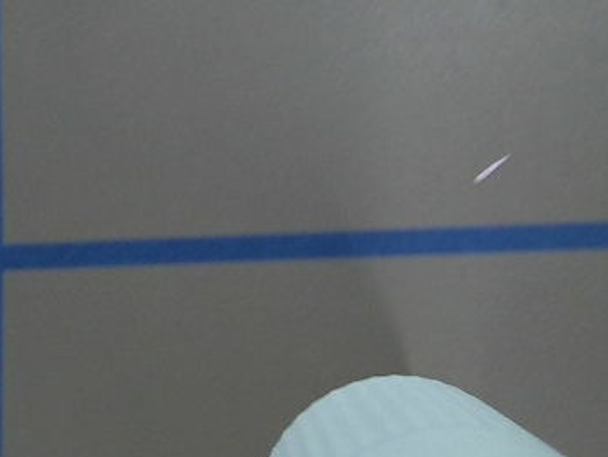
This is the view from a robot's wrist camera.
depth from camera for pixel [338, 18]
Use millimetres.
301 mm

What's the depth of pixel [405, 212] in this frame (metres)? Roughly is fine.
0.29 m

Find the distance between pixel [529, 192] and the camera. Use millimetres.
296 mm

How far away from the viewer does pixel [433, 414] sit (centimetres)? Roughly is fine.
19 cm

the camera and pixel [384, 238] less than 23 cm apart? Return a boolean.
false

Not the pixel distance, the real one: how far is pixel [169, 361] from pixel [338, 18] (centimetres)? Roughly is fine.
14 cm

